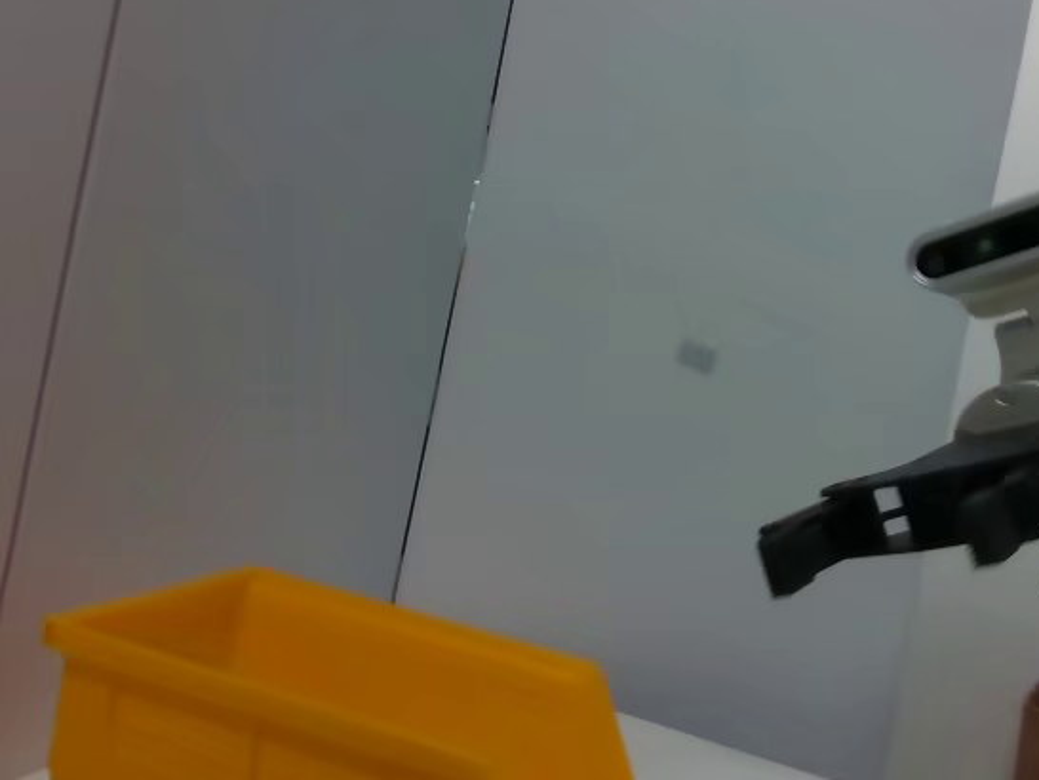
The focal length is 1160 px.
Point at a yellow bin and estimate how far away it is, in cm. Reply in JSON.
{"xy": [259, 632], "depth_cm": 55.1}
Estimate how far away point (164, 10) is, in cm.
56.5
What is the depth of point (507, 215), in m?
0.933
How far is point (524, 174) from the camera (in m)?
0.932
